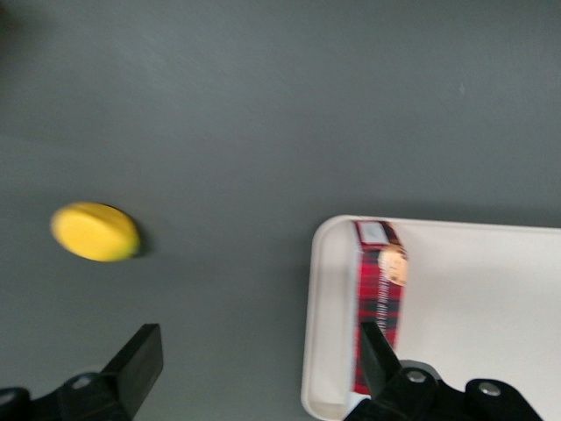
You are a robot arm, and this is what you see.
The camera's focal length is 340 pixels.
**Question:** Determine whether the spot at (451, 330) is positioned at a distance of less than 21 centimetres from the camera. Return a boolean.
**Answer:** false

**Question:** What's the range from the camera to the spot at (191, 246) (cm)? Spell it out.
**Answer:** thirty-six centimetres

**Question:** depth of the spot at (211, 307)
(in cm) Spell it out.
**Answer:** thirty-seven centimetres

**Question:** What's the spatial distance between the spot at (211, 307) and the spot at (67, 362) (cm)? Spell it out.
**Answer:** twenty centimetres

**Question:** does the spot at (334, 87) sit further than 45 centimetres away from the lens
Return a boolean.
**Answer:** false

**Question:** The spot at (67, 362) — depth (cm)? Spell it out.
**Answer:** forty-one centimetres

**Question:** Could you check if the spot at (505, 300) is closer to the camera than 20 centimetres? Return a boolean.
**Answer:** false

